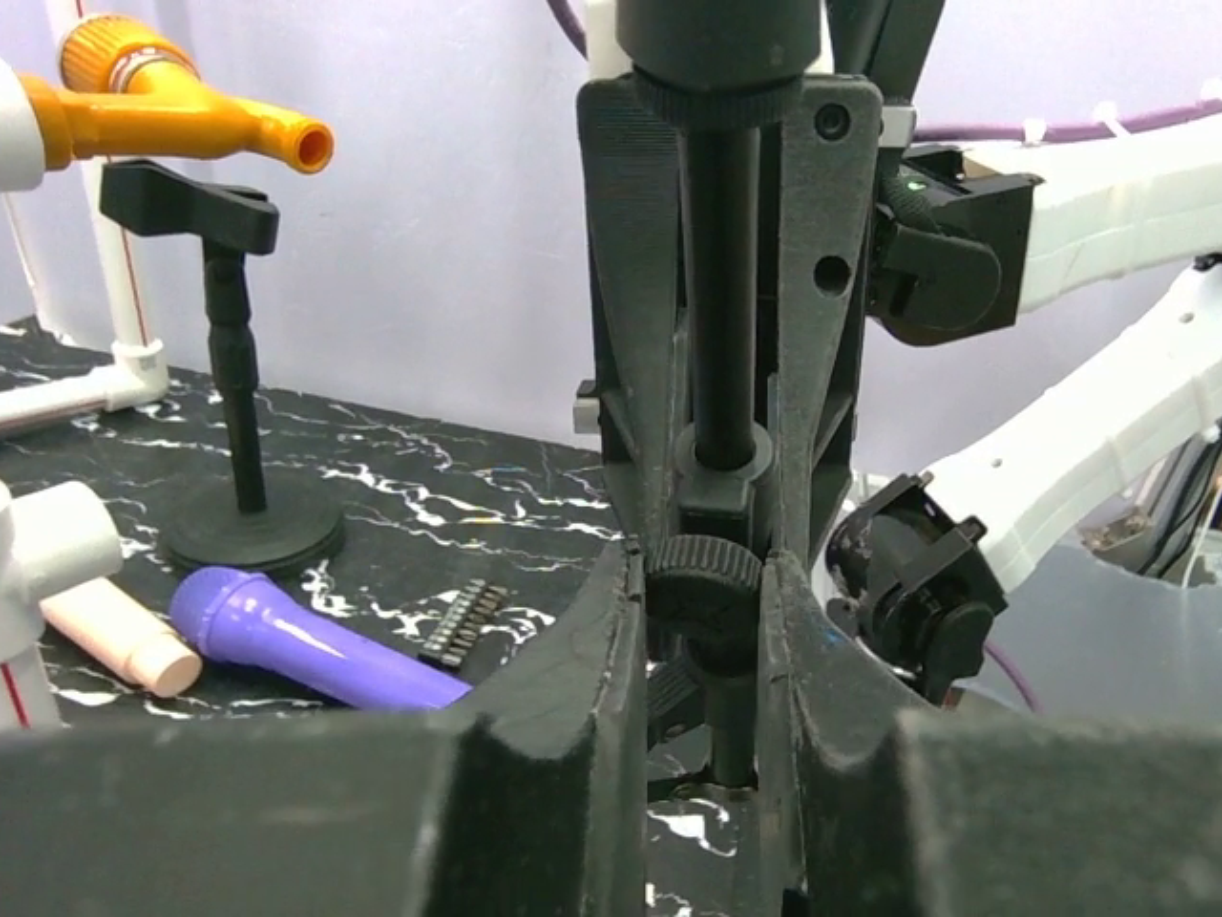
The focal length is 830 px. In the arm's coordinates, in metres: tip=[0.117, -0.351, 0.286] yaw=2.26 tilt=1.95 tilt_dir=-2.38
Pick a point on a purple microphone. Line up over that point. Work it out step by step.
Purple microphone: at (296, 640)
Where the gripper would land: (706, 564)
Offset right in the picture ≈ -0.181 m
Offset up in the picture ≈ 0.211 m, after correcting for the viewing angle (in raw pixels, the point is below the landing spot)
Picture right, in the arm's axes = (cos(yaw), sin(yaw)) = (cos(2.26), sin(2.26)) = (-0.636, 0.772)
Picture up, in the arm's axes = (-sin(yaw), cos(yaw)) = (-0.772, -0.636)
Move = offset right × picture right + offset up × picture up = -0.181 × (-0.636, 0.772) + 0.211 × (-0.772, -0.636) = (-0.048, -0.274) m
Goal = tip + move = (0.117, -0.351) + (-0.048, -0.274) = (0.069, -0.625) m
Length of the move = √((-0.048)² + (-0.274)²) = 0.278 m
Lined up to begin with (within 0.02 m)? 0.278 ≥ 0.02, so no
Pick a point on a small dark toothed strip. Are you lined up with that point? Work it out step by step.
Small dark toothed strip: at (464, 619)
Where the gripper would land: (706, 564)
Offset right in the picture ≈ -0.110 m
Offset up in the picture ≈ 0.276 m, after correcting for the viewing angle (in raw pixels, the point is below the landing spot)
Picture right, in the arm's axes = (cos(yaw), sin(yaw)) = (cos(2.26), sin(2.26)) = (-0.636, 0.772)
Picture up, in the arm's axes = (-sin(yaw), cos(yaw)) = (-0.772, -0.636)
Move = offset right × picture right + offset up × picture up = -0.110 × (-0.636, 0.772) + 0.276 × (-0.772, -0.636) = (-0.143, -0.260) m
Goal = tip + move = (0.117, -0.351) + (-0.143, -0.260) = (-0.026, -0.611) m
Length of the move = √((-0.143)² + (-0.260)²) = 0.297 m
Lined up (within 0.02 m)? 0.297 ≥ 0.02, so no
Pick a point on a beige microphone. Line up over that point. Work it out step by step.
Beige microphone: at (119, 640)
Where the gripper would land: (706, 564)
Offset right in the picture ≈ -0.268 m
Offset up in the picture ≈ 0.203 m, after correcting for the viewing angle (in raw pixels, the point is below the landing spot)
Picture right, in the arm's axes = (cos(yaw), sin(yaw)) = (cos(2.26), sin(2.26)) = (-0.636, 0.772)
Picture up, in the arm's axes = (-sin(yaw), cos(yaw)) = (-0.772, -0.636)
Move = offset right × picture right + offset up × picture up = -0.268 × (-0.636, 0.772) + 0.203 × (-0.772, -0.636) = (0.014, -0.336) m
Goal = tip + move = (0.117, -0.351) + (0.014, -0.336) = (0.131, -0.687) m
Length of the move = √(0.014² + (-0.336)²) = 0.336 m
Lined up to begin with (within 0.02 m)? 0.336 ≥ 0.02, so no
